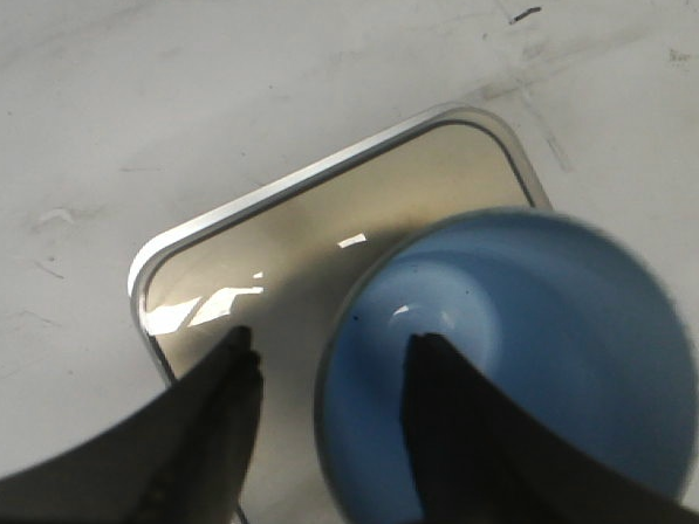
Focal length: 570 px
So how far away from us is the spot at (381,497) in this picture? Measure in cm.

16.6 centimetres

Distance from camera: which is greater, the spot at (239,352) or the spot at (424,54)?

the spot at (424,54)

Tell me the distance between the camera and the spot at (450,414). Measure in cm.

10.5 centimetres

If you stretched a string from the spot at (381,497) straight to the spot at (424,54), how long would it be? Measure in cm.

16.4 centimetres

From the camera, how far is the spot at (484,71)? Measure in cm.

23.0 centimetres

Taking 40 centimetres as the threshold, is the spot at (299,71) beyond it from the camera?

nope

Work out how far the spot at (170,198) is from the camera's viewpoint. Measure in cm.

21.7 centimetres

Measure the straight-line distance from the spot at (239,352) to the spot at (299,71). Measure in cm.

14.4 centimetres

